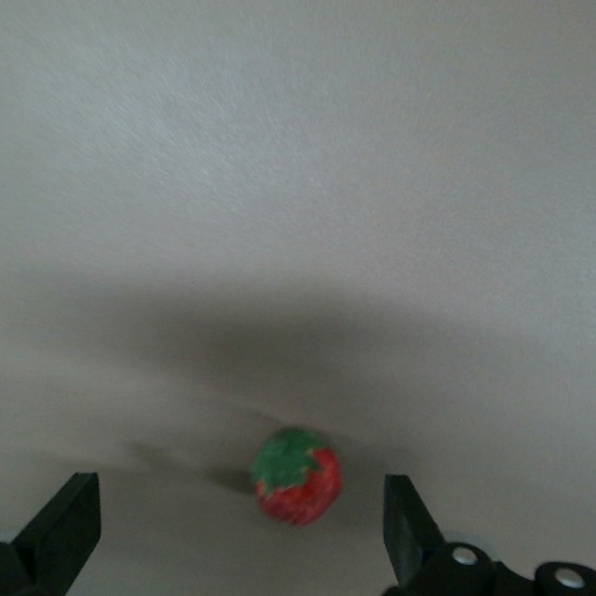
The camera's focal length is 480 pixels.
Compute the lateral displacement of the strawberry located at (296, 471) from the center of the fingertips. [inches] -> 0.7 in to the right
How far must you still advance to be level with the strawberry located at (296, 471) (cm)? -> 1.2 cm
